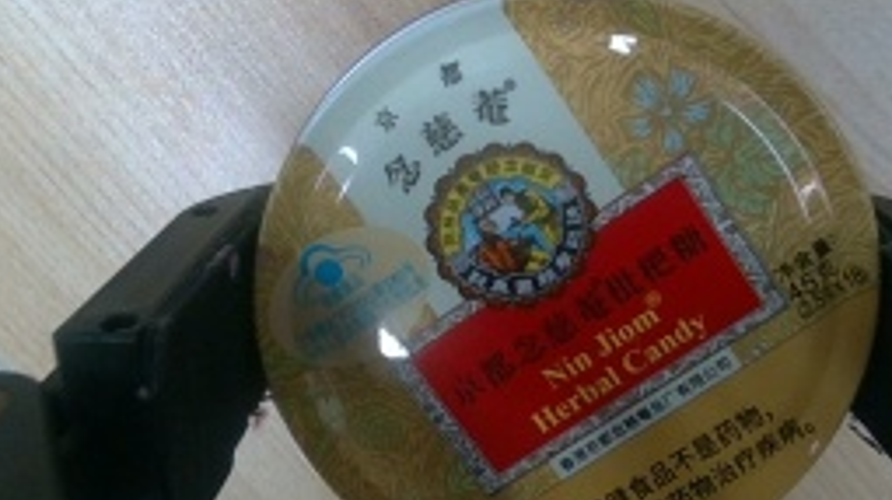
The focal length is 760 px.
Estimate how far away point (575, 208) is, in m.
0.077
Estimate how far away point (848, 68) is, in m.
0.126
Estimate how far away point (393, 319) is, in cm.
8.0
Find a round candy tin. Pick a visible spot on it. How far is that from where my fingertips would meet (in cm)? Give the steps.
Where the fingertips would meet: at (534, 246), depth ≈ 11.2 cm
Round candy tin: at (564, 274), depth ≈ 7.8 cm
Forward = object depth - fingertip depth = 7.8 - 11.2 = -3.4 cm
Right of the fingertips ≈ 0.0 cm
Down from the fingertips ≈ 0.1 cm
Total distance = sqrt(forward^2 + right^2 + down^2) = sqrt((-3.4)^2 + 0.0^2 + 0.1^2) = 3.4 cm
